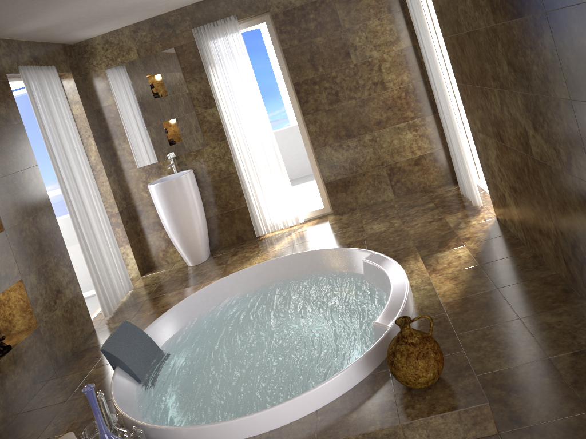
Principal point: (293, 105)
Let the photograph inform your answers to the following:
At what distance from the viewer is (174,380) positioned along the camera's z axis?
2.72m

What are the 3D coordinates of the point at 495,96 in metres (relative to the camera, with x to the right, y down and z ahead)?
(1.17, -0.06, 2.87)

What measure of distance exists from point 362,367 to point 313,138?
296 centimetres

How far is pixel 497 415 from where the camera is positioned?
6.26ft

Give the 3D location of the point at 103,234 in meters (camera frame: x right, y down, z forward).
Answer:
(-1.74, 1.18, 4.54)

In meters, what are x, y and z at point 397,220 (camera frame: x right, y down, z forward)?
(0.92, 1.01, 4.36)

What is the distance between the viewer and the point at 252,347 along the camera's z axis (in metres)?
2.82

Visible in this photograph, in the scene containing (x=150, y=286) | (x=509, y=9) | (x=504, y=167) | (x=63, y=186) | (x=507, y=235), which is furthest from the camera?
(x=150, y=286)

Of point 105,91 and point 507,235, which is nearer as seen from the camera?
point 507,235

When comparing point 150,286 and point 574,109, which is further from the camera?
point 150,286

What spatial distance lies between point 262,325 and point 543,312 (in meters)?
1.59

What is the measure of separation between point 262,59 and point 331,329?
18697 mm

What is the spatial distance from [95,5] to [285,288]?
103 inches

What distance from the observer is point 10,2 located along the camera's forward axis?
127 inches

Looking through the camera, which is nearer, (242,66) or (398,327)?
(398,327)

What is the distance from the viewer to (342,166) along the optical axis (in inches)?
198

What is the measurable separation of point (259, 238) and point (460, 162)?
2.18 m

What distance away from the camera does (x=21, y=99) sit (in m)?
4.91

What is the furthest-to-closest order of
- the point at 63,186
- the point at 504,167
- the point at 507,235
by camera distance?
the point at 63,186 > the point at 507,235 > the point at 504,167

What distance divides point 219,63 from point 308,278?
2.38m

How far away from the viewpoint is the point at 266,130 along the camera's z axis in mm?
5041

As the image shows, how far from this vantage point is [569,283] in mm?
2597

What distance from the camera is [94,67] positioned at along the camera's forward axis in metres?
5.13
